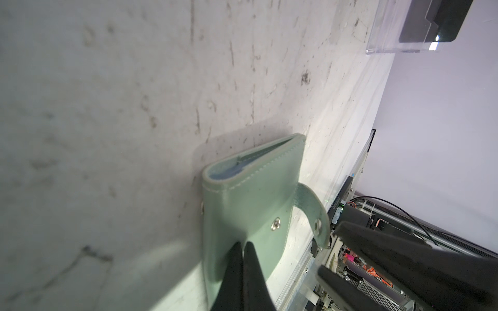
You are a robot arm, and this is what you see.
The gripper should point straight at the dark credit card near <431, 21>. How far must it move in each in-plane direction?
Answer: Shift 0.205 metres to the right and 0.123 metres up.
Is the gripper going to be short of the dark credit card near <431, 21> even after moving 0.3 metres in the direction it points? (Y/N)
Answer: N
